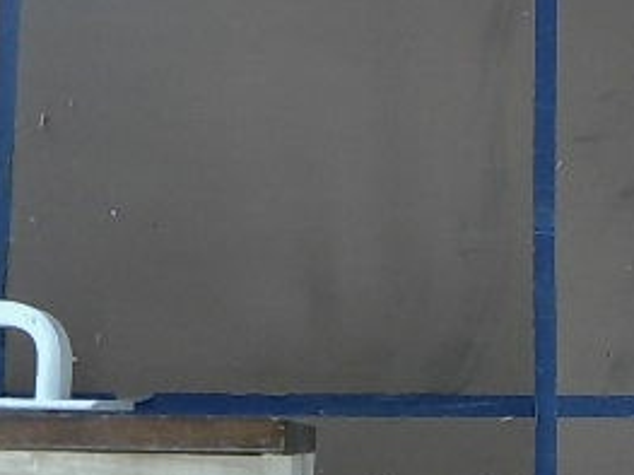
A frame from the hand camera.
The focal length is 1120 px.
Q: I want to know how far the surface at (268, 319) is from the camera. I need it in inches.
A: 19.9 inches.
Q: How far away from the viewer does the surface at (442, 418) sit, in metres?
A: 0.492 metres.
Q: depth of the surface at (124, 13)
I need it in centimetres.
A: 52.4 centimetres.
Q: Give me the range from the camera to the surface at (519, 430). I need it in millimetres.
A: 487 millimetres.
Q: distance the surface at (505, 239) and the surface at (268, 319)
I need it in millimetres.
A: 111 millimetres.
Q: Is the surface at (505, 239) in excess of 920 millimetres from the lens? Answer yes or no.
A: No.
